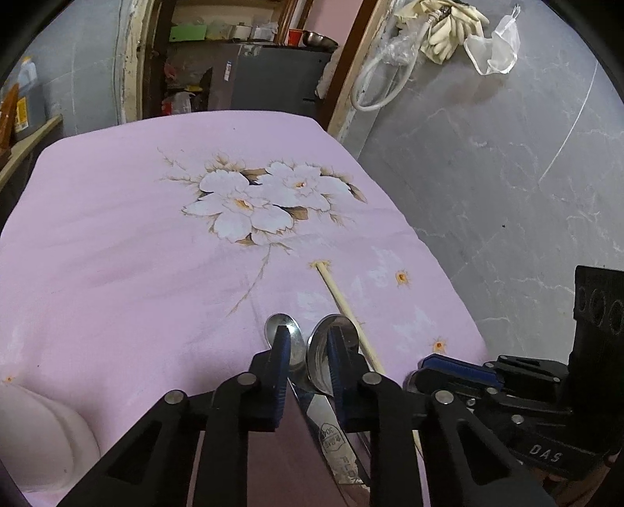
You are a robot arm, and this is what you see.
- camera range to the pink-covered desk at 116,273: 12.5 centimetres
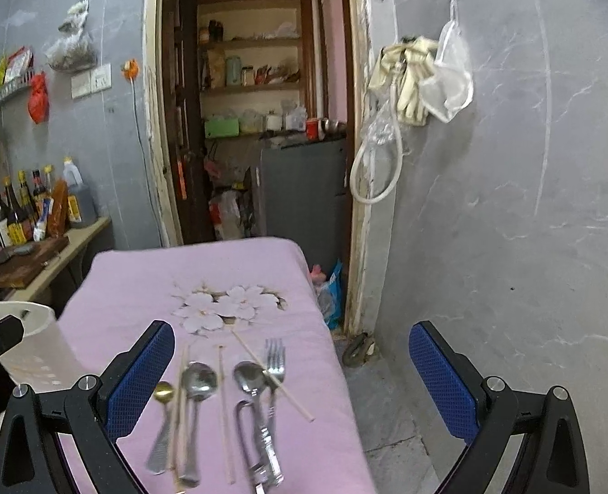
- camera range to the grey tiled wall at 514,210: 44.5 centimetres
